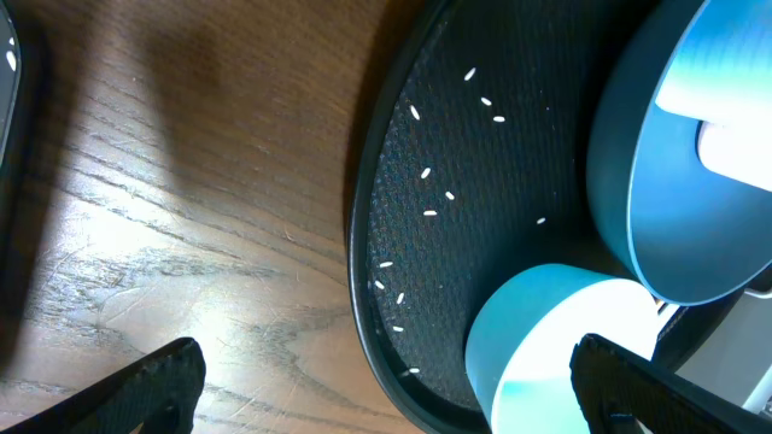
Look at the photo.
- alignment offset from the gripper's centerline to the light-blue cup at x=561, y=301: right by 8.7 centimetres / down by 5.3 centimetres
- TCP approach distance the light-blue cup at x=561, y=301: 8.7 centimetres
